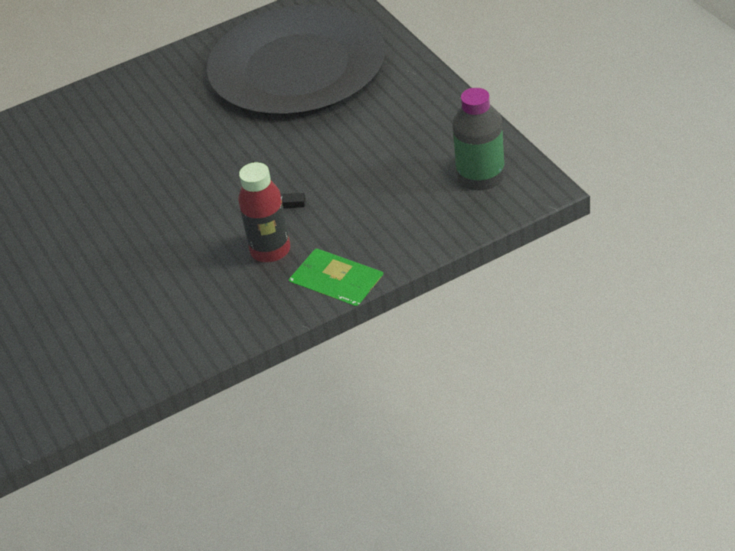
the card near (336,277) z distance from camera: 1.52 m.
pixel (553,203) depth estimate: 1.57 m.
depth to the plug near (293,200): 1.60 m.
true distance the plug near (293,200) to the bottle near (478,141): 0.21 m.
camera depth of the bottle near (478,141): 1.55 m.
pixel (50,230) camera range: 1.62 m.
